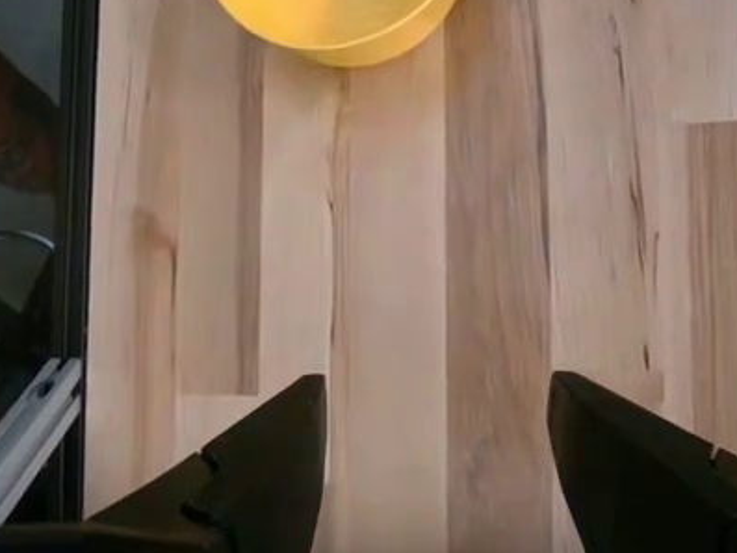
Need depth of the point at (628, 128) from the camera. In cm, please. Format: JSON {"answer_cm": 25.1}
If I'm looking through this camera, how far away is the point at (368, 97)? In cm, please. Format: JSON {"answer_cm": 28.1}
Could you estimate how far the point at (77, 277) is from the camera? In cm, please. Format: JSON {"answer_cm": 31.3}
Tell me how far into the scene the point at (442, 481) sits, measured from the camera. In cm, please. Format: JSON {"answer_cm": 25.6}
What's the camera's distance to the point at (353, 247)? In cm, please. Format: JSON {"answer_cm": 27.7}
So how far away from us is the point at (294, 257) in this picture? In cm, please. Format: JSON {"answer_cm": 28.3}
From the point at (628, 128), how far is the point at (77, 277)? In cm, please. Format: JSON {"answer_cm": 27.3}
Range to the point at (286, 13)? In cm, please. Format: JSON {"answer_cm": 28.9}
